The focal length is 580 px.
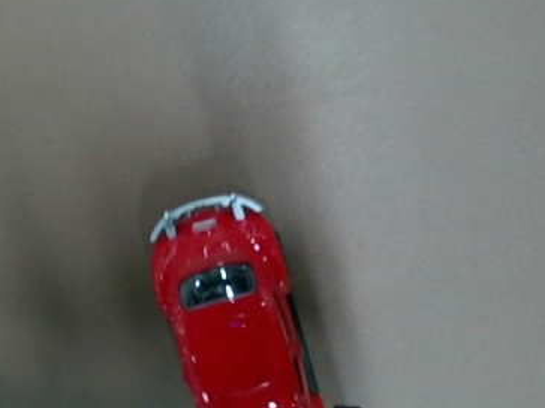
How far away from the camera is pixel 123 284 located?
210mm

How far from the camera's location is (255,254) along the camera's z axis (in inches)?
7.04

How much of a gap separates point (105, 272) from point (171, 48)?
3.33 inches

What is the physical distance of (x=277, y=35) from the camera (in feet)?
0.659

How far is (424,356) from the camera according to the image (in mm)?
222

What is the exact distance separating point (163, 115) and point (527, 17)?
128 mm

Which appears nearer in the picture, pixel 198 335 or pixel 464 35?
pixel 198 335

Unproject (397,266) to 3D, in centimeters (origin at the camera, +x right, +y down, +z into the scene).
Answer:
(4.5, 2.3, 21.6)

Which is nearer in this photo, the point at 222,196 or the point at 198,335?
the point at 198,335

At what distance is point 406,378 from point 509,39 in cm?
12.6

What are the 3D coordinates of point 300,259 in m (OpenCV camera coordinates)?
(0.010, 0.020, 0.213)

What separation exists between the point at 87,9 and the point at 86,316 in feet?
0.365

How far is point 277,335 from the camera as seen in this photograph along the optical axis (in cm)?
17.8

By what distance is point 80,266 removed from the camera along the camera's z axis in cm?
20.8

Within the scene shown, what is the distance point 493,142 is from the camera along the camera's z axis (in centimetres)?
21.1

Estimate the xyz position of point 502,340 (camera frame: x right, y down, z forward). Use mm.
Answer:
(84, 50, 223)

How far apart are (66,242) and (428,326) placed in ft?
0.450

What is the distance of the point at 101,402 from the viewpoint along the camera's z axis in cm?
21.7

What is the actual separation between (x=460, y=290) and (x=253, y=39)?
4.60 inches

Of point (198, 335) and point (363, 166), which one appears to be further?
point (363, 166)

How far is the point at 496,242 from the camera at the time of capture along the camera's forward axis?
217mm
